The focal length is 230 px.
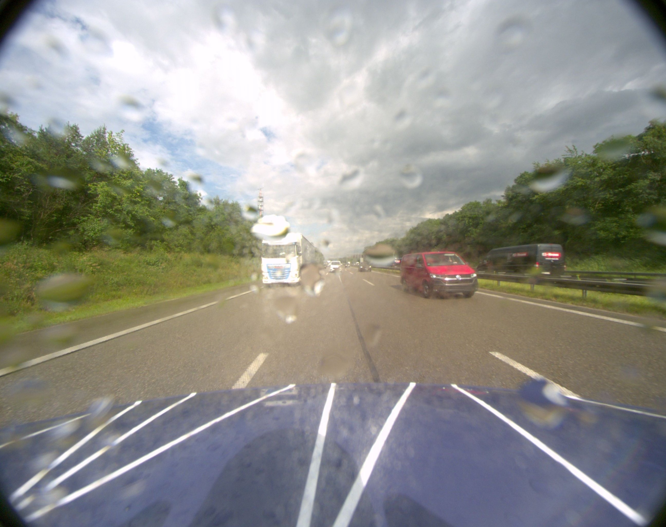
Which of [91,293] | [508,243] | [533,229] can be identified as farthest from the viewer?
[508,243]

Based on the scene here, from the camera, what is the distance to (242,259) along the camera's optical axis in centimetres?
3760

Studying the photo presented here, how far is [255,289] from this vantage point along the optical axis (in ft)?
53.8

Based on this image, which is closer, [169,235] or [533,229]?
[169,235]

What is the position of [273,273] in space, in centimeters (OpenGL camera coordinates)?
(-420, -53, -1606)

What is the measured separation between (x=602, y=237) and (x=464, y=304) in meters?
36.2

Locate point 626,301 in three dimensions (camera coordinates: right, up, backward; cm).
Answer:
(824, -100, -660)

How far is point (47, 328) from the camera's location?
6980mm

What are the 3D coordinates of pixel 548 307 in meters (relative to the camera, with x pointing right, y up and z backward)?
(7.19, -1.38, -7.85)

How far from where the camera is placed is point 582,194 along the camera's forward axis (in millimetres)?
34472

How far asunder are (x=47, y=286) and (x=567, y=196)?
53.0m

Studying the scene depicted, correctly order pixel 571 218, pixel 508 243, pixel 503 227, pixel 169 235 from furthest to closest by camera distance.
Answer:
pixel 503 227 → pixel 508 243 → pixel 571 218 → pixel 169 235

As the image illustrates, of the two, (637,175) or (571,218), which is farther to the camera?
(571,218)

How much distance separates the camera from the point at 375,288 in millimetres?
15083

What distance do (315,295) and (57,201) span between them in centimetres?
1765

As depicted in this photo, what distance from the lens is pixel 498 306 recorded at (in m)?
8.24

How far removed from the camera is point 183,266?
2087 centimetres

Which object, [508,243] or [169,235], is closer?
[169,235]

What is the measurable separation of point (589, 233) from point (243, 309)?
44.9 meters

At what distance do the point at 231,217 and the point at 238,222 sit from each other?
1.55m

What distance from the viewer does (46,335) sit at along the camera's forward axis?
6.31 m

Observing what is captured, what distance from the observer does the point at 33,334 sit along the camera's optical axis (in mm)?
6416

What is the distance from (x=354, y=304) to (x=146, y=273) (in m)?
14.9
